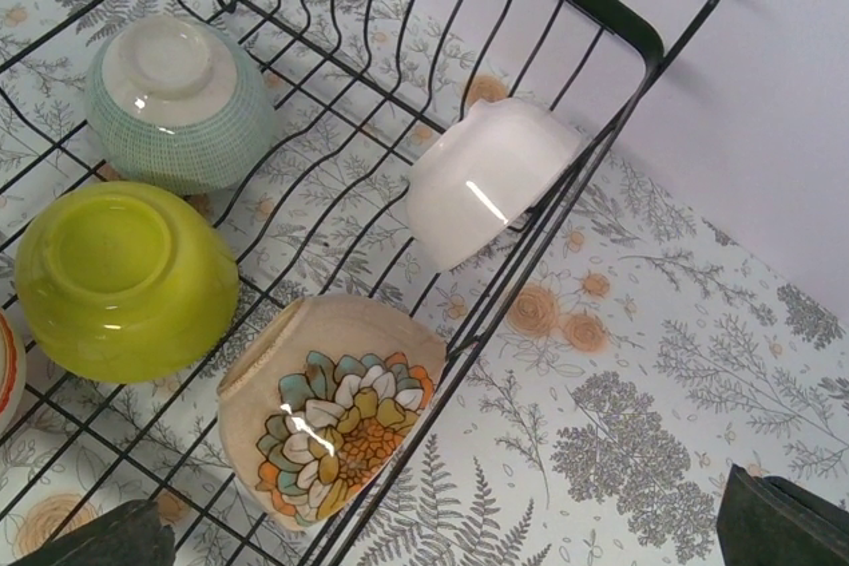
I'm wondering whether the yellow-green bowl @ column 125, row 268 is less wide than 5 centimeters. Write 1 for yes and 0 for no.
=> 0
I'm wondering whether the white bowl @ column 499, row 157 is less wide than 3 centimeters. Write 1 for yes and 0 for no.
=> 0
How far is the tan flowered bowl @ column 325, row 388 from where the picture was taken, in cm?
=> 22.3 centimeters
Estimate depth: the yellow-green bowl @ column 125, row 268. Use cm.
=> 28.2 centimeters
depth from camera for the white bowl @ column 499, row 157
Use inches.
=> 11.4 inches
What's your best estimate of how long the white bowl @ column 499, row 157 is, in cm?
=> 9.7 centimeters
